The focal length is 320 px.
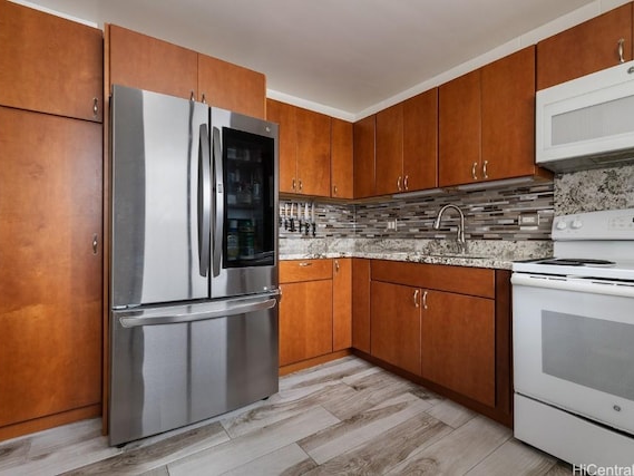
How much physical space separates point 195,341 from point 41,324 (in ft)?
2.74

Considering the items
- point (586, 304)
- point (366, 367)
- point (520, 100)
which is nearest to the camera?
point (586, 304)

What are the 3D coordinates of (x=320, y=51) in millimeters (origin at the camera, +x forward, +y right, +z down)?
(2289, 20, -1333)

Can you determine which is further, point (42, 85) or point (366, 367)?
point (366, 367)

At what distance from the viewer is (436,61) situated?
2.46m

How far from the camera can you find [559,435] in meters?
1.51

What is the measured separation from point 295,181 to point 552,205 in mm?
1820

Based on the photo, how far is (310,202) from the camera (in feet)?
10.4

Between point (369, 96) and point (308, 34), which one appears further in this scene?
point (369, 96)

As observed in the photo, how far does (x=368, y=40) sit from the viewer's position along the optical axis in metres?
2.17

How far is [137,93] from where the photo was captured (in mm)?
1577

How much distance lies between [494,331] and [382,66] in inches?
80.4

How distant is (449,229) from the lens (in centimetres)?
268

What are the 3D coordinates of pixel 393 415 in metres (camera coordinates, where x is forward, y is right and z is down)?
(1.94, 0.46, 1.07)

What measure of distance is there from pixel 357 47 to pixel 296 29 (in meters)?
0.46

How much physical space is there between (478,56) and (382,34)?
2.67 feet

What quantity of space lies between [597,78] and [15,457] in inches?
134

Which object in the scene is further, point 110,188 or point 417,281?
point 417,281

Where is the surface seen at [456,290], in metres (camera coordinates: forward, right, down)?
(2.04, 0.87, 0.33)

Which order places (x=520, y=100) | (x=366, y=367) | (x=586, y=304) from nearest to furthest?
(x=586, y=304)
(x=520, y=100)
(x=366, y=367)

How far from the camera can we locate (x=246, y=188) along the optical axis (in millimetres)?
1934

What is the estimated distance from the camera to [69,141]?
1.77 meters

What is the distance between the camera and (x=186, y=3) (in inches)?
70.0
